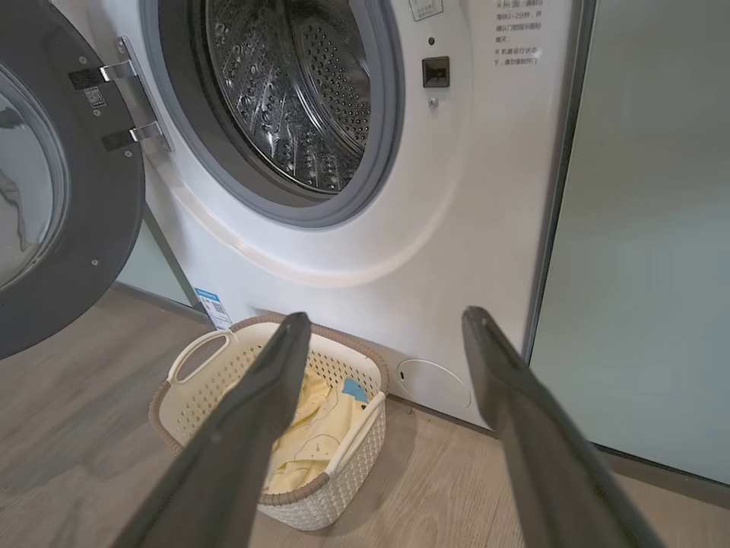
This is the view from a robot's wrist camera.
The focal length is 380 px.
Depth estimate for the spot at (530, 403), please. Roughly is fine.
0.07 meters
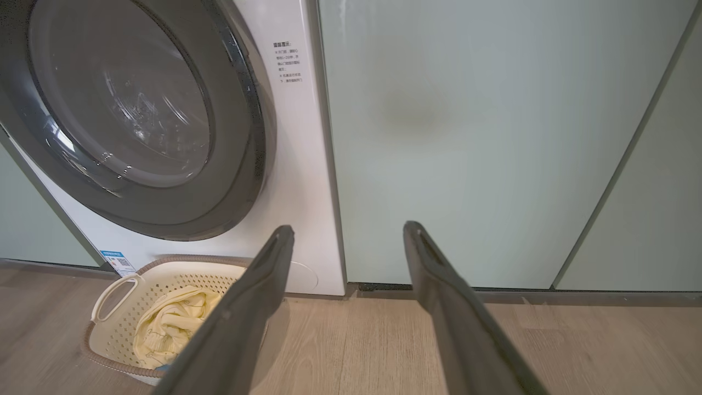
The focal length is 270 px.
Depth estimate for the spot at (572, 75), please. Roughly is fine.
0.31 meters
